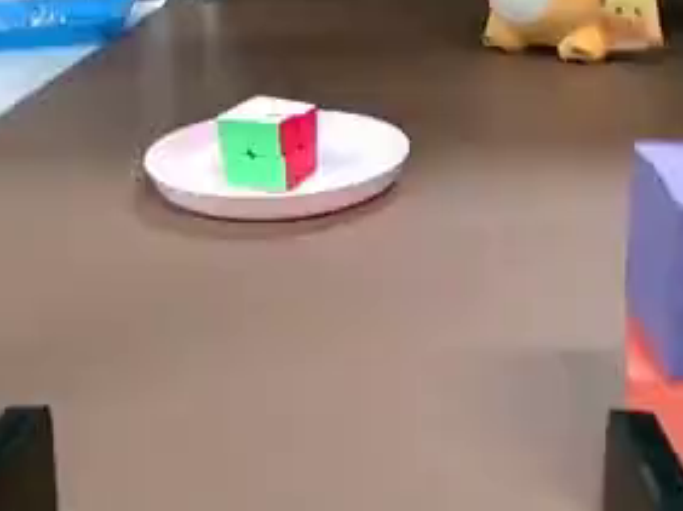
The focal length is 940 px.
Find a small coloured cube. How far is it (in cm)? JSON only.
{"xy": [267, 139], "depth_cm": 61.5}
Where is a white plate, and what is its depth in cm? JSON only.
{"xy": [364, 151], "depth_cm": 67.9}
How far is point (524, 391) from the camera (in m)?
0.407
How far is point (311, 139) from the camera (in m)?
0.644
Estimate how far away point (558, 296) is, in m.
0.489
